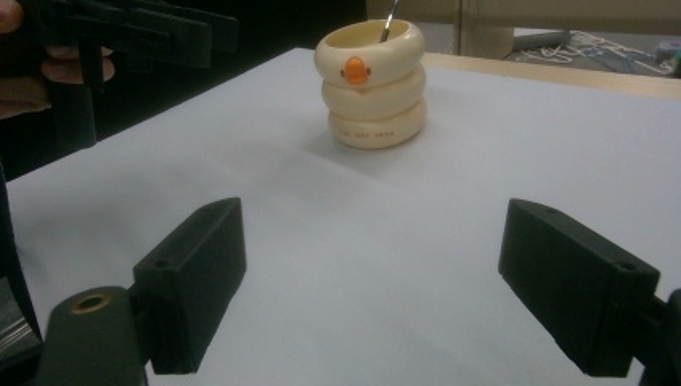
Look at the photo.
1. Compared with the spot at (127, 148), is the spot at (442, 335) closer to the camera? Yes or no?
Yes.
2. Tell me which of the spot at (169, 187) and the spot at (310, 95) is more distant from the lens. Answer in a sentence.
The spot at (310, 95) is more distant.
3. How far do you reckon the spot at (310, 95) is from the spot at (522, 86)? Answer in a sentence.
I'd say 26.0 centimeters.
